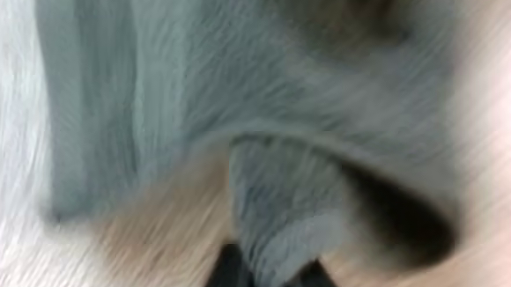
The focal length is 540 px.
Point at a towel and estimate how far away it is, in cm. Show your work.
Location: (179, 60)
Edge pixels: (51, 117), (445, 113)
Span in pixels = sqrt((445 - 51)^2 + (117 - 113)^2) = 394 px
Real span: about 11.3 cm
Distance from the camera = focal length * real span / span in pixels = 540 * 11.3 / 394 = 15.5 cm
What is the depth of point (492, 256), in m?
0.21
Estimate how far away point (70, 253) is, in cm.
18.5
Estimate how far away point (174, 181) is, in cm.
14.7
